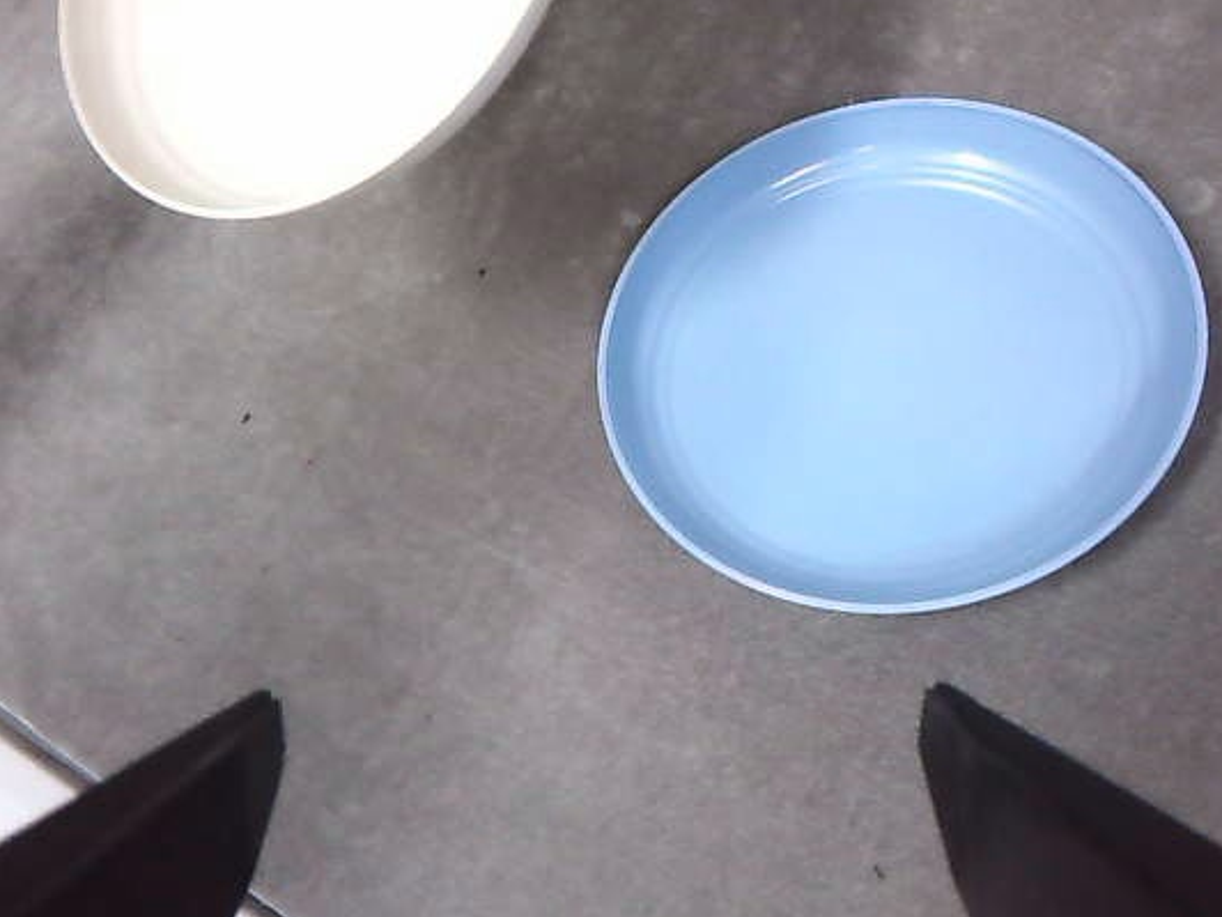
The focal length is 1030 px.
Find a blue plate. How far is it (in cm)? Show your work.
Pixel: (901, 348)
Endpoints: (600, 356), (1204, 356)
Span in the image = 1204 − 600 = 604 px
Actual span ≈ 19.7 cm
Depth = focal length × actual span / span in the image = 1030 × 19.7 / 604 = 33.6 cm
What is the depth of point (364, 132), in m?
0.341
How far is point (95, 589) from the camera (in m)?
0.442
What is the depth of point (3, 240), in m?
0.552
